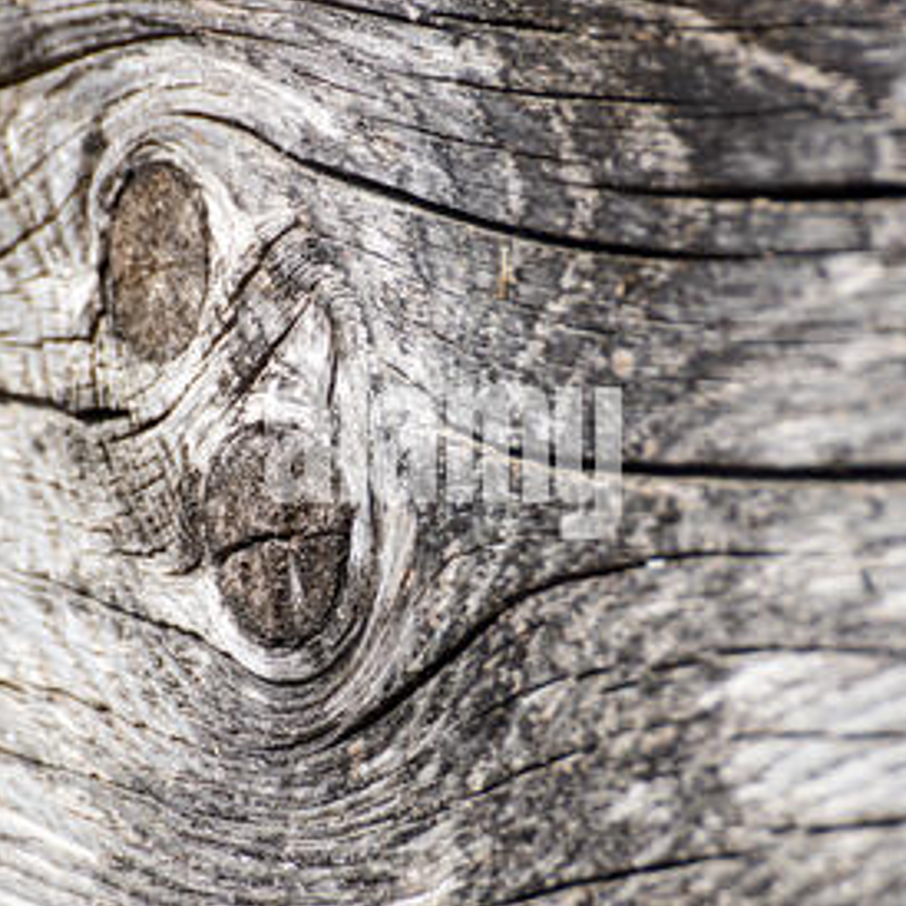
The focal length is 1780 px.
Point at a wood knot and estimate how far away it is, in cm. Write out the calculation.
Pixel: (276, 537)
Edge pixels: (259, 428), (292, 646)
Size in pixels = sqrt((292 - 259)**2 + (646 - 428)**2) = 220 px
Real size ~ 3.0 cm
Depth = focal length * real size / size in pixels = 1780 * 3.0 / 220 = 24.3 cm
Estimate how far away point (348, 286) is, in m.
0.236
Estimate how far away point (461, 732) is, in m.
0.232
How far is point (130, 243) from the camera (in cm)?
25.2
